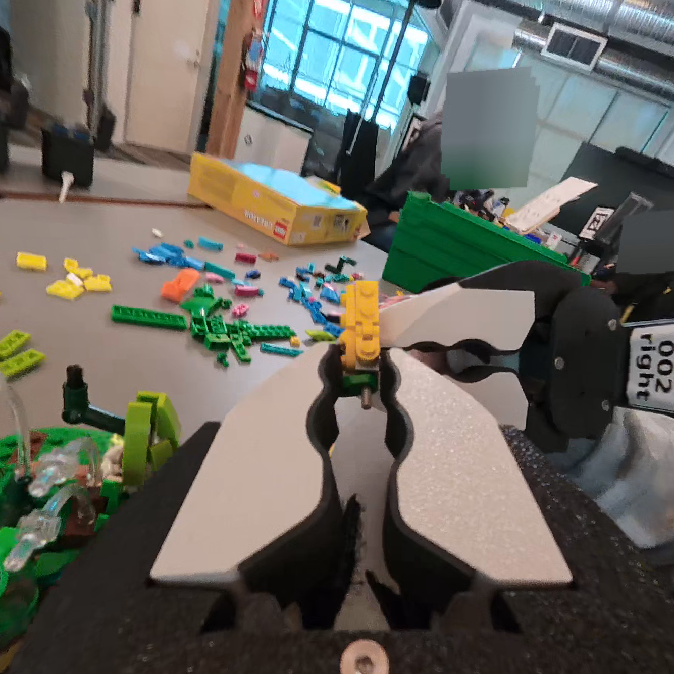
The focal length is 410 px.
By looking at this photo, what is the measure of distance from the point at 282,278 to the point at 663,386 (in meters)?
0.378

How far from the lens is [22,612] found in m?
0.102

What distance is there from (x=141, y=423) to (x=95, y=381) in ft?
0.340

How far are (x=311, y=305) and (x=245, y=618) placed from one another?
394mm

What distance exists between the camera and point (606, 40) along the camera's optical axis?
4.941 m

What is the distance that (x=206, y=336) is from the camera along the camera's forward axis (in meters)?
0.303

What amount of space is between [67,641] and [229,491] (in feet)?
0.099

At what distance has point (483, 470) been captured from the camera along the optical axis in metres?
0.078

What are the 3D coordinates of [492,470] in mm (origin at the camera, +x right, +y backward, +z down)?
(32, -78, 28)

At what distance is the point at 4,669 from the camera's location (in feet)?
0.348

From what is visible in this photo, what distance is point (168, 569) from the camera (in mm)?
61

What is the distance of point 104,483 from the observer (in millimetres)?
134

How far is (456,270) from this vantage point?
612 millimetres

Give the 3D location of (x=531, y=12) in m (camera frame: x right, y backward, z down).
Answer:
(2.397, -5.334, -3.865)

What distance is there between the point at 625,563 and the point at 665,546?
1.004 feet

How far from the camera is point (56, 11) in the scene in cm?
396.9

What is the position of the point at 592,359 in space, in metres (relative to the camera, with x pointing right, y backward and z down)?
(0.125, -0.190, 0.013)
